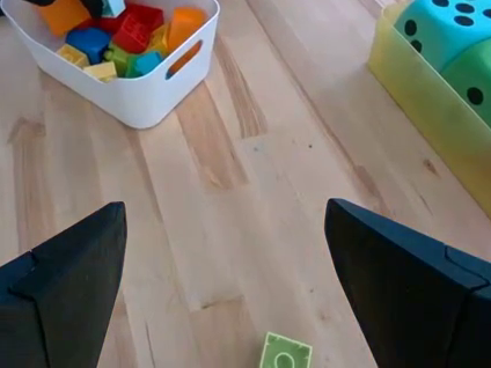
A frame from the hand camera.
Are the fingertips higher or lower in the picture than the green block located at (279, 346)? In the picture, the fingertips appear higher than the green block located at (279, 346).
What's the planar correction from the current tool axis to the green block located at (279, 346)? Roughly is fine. It's 4 centimetres right and 16 centimetres down in the gripper's frame.
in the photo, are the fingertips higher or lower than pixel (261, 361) The fingertips are higher in the photo.
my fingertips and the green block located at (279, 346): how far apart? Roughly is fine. The gap is 19 centimetres.
